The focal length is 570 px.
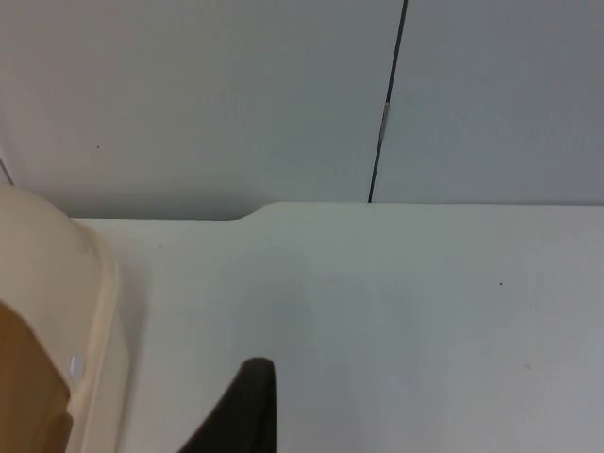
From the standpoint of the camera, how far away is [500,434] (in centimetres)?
49.7

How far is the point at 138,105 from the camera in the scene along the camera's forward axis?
0.553 metres

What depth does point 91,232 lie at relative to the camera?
1.468 feet

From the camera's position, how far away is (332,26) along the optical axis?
48.6 cm

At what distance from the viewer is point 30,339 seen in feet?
1.086

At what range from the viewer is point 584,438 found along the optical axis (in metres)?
0.495

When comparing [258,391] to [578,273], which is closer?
[258,391]

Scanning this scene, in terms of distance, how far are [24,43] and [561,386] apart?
1.844ft

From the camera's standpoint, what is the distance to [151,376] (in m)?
0.528

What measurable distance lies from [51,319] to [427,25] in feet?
1.208

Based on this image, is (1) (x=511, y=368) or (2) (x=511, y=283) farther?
(2) (x=511, y=283)

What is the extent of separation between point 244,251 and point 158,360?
0.482ft

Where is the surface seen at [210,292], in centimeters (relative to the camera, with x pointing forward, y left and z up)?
(58.5, 9.2, -5.0)

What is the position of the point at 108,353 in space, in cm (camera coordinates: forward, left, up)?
(41.1, 13.7, -7.8)

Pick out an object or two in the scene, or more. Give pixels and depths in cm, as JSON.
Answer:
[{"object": "grey partition wall", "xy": [235, 94], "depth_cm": 54.3}]

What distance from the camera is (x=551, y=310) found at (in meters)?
0.575

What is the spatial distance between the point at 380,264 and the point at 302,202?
4.79 inches
